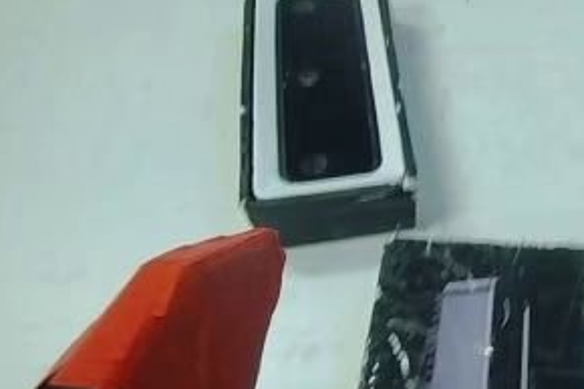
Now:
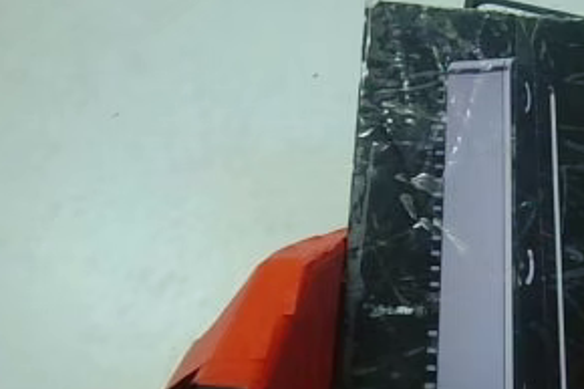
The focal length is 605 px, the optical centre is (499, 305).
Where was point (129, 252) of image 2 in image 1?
[42, 275]
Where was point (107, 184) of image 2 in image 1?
[11, 230]
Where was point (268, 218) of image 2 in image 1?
[142, 215]
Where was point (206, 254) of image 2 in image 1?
[100, 258]
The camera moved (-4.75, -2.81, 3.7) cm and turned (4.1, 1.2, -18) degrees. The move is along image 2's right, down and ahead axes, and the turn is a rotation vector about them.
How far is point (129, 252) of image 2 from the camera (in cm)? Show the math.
Match in image 1: (42, 275)
Lens distortion: small
Without the rotation = (42, 275) rotated by (-4.1, -1.2, 18) degrees = (52, 175)
Disparity in x = 52 - 129 = -77 px
Pixels from centre = 52 - 499 = -447 px
Depth = (focal length · move right - pixels from centre · move ahead) / disparity = (605 · (-4.75) - (-447) · 3.7) / (-77) = (-2873.75 - (-1653.9)) / (-77) = -1219.85 / (-77) = 15.8 cm
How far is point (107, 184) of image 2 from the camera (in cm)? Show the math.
Match in image 1: (11, 230)
Lens distortion: small
Without the rotation = (11, 230) rotated by (-4.1, -1.2, 18) degrees = (38, 123)
Disparity in x = 38 - 107 = -69 px
Pixels from centre = 38 - 499 = -461 px
Depth = (focal length · move right - pixels from centre · move ahead) / disparity = (605 · (-4.75) - (-461) · 3.7) / (-69) = (-2873.75 - (-1705.7)) / (-69) = -1168.05 / (-69) = 16.9 cm
